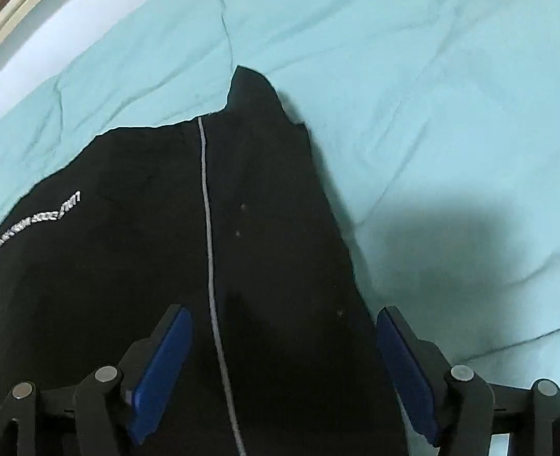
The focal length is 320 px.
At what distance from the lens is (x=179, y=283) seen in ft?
0.608

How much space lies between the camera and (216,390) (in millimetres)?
145

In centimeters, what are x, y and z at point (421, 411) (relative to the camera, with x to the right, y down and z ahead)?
(3.7, 4.8, 6.8)

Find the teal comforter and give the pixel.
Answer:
[493,88]

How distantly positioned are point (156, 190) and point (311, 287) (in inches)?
5.43

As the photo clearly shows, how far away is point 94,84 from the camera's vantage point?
0.391m

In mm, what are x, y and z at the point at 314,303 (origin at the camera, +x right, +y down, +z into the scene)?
(18, 39, 162)

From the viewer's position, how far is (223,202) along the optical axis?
0.213 metres

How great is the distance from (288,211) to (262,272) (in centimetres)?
4.1

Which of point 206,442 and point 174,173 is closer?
point 206,442

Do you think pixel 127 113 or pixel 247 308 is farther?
pixel 127 113

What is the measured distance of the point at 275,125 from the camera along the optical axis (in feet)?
0.752

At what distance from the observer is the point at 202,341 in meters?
0.161

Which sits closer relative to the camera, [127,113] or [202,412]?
[202,412]

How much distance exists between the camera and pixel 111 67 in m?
0.383

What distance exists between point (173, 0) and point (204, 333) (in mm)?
450

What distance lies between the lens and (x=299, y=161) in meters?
0.215

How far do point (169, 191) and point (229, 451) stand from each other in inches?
7.03
